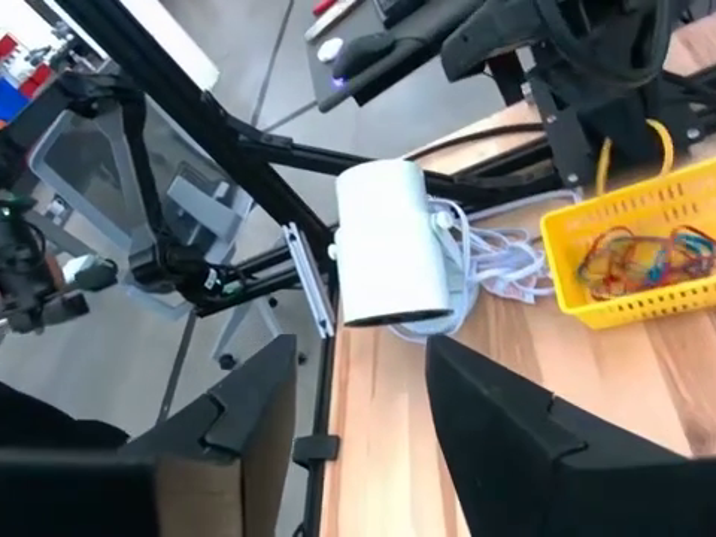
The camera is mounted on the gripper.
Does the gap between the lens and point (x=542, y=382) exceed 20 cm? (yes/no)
Yes

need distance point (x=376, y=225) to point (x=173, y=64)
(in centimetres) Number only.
25.8

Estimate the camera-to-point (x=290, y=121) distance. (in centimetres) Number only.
303.3

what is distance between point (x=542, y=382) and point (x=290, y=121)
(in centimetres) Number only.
284.7

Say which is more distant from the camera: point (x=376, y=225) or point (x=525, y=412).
point (x=376, y=225)

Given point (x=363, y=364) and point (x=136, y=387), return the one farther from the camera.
point (x=136, y=387)

